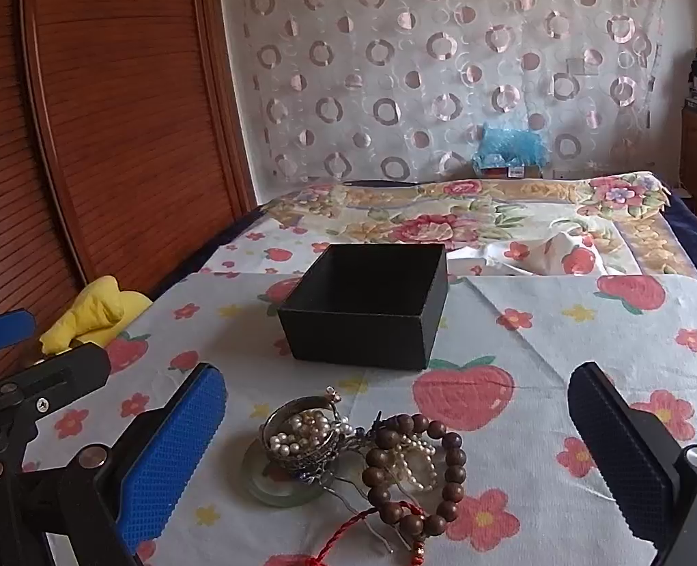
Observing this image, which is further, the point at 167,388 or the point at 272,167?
the point at 272,167

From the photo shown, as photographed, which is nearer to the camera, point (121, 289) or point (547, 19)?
point (121, 289)

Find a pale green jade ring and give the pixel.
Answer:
(278, 487)

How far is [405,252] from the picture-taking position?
0.426 m

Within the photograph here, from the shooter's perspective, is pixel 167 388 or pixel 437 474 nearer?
pixel 437 474

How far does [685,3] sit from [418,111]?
63.46 inches

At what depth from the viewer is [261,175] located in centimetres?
247.8

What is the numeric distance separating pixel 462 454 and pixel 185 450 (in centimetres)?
20.9

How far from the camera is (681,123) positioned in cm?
156.4

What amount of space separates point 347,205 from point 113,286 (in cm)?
94.2

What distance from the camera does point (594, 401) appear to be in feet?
0.279

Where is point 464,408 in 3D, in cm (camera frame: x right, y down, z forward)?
(8.5, 9.6, 29.8)

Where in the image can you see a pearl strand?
(302, 436)

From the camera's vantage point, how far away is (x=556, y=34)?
5.244ft

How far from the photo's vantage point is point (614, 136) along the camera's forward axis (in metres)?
1.723

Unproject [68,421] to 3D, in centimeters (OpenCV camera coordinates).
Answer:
(-29.0, 14.5, 34.5)

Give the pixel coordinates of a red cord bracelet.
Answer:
(366, 552)

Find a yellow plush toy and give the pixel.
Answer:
(90, 313)

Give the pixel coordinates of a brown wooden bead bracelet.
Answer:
[421, 474]

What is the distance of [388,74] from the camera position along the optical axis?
6.454 ft

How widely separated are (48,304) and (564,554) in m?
1.045

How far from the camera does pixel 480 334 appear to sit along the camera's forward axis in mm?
369
